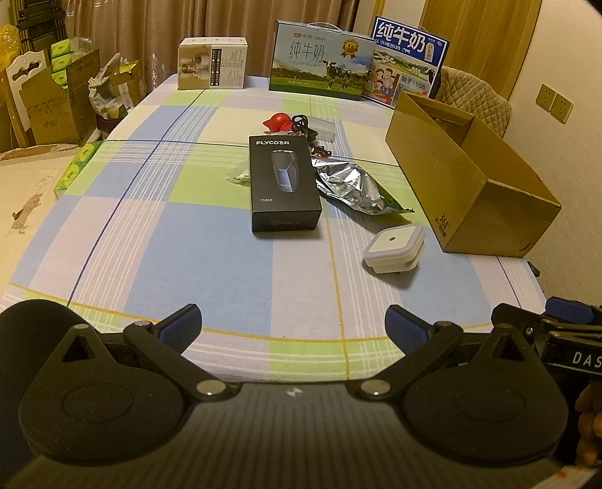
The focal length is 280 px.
I need to know which of the black FLYCO shaver box @ x=284, y=182 and the silver foil bag @ x=352, y=184 is farther from the camera. -> The silver foil bag is further away.
Estimate how far from the lens the open cardboard box @ x=470, y=177 is. (in cm) -> 30.5 cm, roughly.
How far is the small white box @ x=213, y=64 from me, looking through this camera in cm? -> Somewhere near 60.4 cm.
Can you tell me which is farther away, the white plug-in night light @ x=395, y=246 or the surface at x=360, y=26? -> That would be the surface at x=360, y=26.
Say the depth of the surface at x=481, y=236. (in cm) -> Estimated at 34.4 cm.
How far does the camera sit from the surface at x=58, y=240 in cm? -> The camera is 27.1 cm from the surface at x=58, y=240.
Given the surface at x=453, y=241 and the surface at x=341, y=285, return the one farther from the camera. -> The surface at x=453, y=241 sits farther back.
Looking at this photo, what's the depth of the surface at x=469, y=134 in cm? -> 54.9 cm or so.
